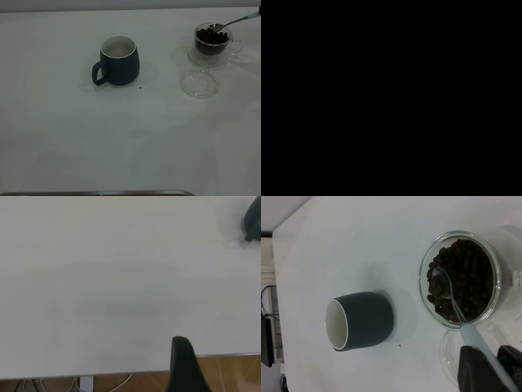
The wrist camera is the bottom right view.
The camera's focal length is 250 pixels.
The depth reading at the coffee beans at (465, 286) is 22cm.
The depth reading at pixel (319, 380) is 68cm.
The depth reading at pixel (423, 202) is 33cm.
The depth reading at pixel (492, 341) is 28cm.
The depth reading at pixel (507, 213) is 25cm.
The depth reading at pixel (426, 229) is 34cm.
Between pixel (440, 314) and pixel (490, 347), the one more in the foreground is pixel (440, 314).
